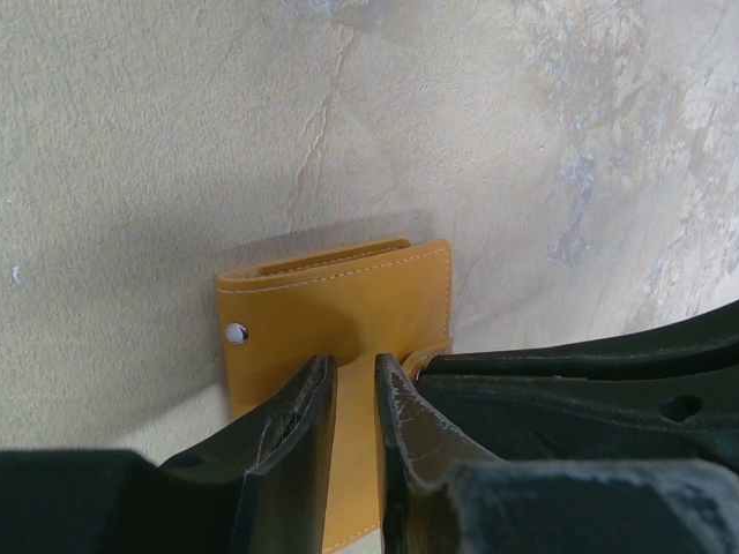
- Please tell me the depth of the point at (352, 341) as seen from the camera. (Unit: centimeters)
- 15.6 centimeters, roughly.
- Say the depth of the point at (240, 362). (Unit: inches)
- Depth: 5.6 inches.
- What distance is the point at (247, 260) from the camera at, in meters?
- I'd say 0.146 meters.
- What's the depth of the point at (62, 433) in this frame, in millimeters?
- Approximately 127 millimeters.
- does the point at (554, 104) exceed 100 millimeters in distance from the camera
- Yes
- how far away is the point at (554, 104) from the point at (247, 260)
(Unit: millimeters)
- roughly 150 millimeters
